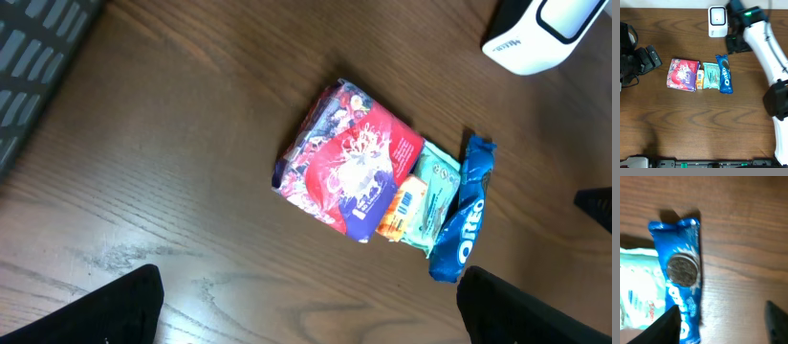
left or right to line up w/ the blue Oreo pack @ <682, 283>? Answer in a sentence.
Pretty sure it's left.
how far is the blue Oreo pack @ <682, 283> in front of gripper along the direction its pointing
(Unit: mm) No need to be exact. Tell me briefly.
Close to 79 millimeters.
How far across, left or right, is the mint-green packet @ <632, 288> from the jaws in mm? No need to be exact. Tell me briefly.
Best guess: 111 millimeters left.
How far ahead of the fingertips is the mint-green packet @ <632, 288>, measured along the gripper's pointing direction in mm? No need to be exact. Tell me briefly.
Around 87 millimeters to go.
